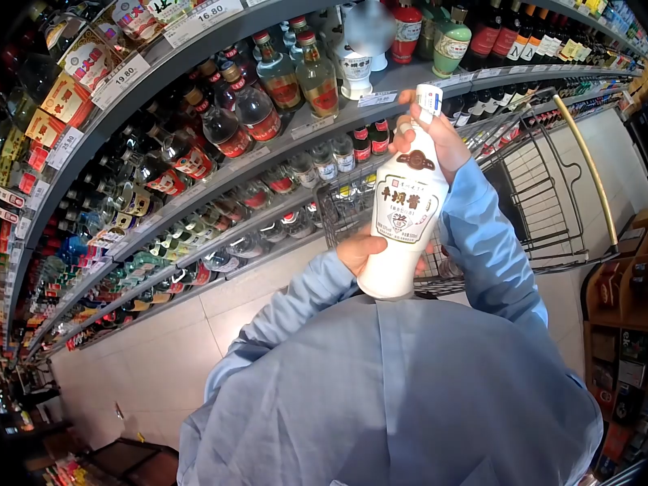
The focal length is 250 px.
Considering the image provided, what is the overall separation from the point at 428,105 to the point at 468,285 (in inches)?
9.96

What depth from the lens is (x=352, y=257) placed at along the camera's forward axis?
1.049 ft

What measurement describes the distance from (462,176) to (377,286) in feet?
0.55

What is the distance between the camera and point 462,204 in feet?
0.86

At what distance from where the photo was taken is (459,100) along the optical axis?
2.039 ft

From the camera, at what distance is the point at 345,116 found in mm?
529

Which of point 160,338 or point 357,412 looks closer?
point 357,412

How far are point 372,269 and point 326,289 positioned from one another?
8.4 centimetres

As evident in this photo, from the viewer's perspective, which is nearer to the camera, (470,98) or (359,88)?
(359,88)

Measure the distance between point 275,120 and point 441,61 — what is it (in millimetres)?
445

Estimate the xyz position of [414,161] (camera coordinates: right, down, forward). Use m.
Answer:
(0.095, -0.085, 0.239)

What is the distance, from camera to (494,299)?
0.912 ft

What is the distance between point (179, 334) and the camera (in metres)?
1.50

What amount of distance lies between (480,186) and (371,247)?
0.15m

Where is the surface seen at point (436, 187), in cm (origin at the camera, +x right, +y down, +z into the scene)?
(12.0, -6.0, 24.4)

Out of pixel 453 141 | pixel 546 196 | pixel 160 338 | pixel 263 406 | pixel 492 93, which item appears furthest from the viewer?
pixel 160 338

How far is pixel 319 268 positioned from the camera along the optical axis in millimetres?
347

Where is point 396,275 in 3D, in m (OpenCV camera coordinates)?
(0.086, 0.039, 0.287)

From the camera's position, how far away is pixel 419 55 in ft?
1.67

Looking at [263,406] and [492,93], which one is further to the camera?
[492,93]

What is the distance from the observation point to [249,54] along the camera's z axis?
456 mm

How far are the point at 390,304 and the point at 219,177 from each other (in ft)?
1.65

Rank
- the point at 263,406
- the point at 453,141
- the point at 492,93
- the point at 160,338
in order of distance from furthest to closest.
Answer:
1. the point at 160,338
2. the point at 492,93
3. the point at 453,141
4. the point at 263,406
